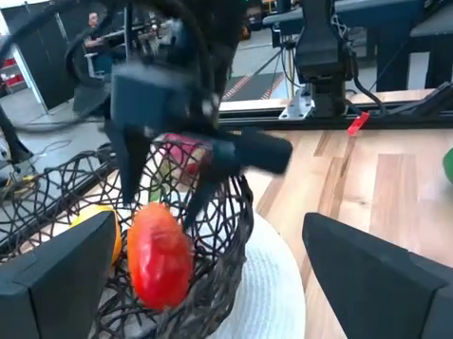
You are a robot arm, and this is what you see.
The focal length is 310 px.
How far ahead of your fingertips is the fruit at (160, 254), counting only the way the gripper faces in cm? Roughly is fine.
Approx. 13cm
Looking through the gripper camera, what's the vertical distance between the gripper's aim line and the fruit at (160, 254) in cm? Roughly is fine.
Down: 10cm
Which way must you shift to be aligned with the fruit at (160, 254): left or right?
Left
